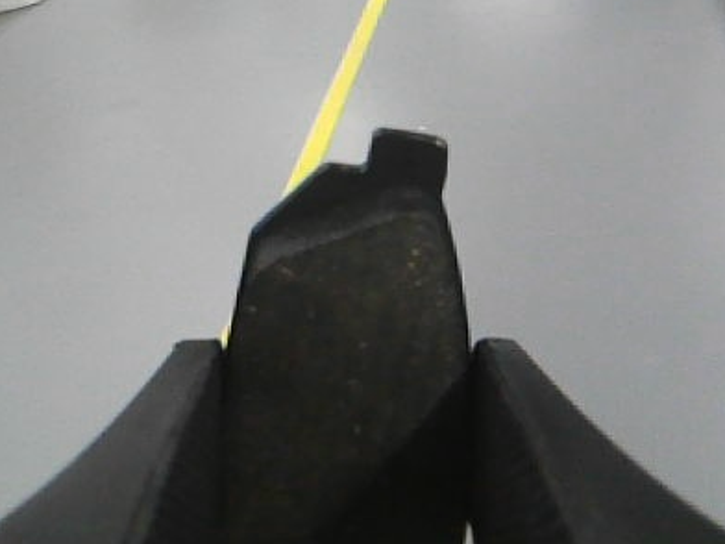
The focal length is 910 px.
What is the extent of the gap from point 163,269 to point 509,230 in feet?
2.312

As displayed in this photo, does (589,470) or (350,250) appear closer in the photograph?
(589,470)

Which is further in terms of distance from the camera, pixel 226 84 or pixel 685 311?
pixel 226 84

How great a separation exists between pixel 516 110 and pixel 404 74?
36.4cm

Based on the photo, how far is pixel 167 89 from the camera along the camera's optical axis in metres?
2.518

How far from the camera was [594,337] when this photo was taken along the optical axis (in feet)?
5.236

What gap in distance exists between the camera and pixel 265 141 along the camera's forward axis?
222.3cm

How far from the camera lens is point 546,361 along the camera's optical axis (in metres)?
1.559

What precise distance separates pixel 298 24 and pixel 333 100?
21.17 inches

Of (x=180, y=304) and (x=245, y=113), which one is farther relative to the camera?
(x=245, y=113)

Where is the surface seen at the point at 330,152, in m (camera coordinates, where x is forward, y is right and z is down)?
(2.117, -0.076, -0.278)

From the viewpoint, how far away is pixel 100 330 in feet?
5.686

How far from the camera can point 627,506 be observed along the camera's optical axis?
0.087 m

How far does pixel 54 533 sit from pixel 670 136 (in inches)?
84.04

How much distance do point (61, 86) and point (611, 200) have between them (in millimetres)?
1619

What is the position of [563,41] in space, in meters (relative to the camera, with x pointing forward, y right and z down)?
(2.484, 0.553, -0.634)

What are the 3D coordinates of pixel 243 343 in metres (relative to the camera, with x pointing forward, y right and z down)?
(0.119, -0.015, 0.009)

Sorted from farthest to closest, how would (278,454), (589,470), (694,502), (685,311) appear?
(685,311) > (694,502) > (278,454) > (589,470)

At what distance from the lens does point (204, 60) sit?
2.642 metres

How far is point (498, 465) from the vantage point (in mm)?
108

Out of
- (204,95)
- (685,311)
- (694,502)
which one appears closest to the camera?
(694,502)

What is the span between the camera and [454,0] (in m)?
2.777

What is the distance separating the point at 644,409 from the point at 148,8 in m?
2.245
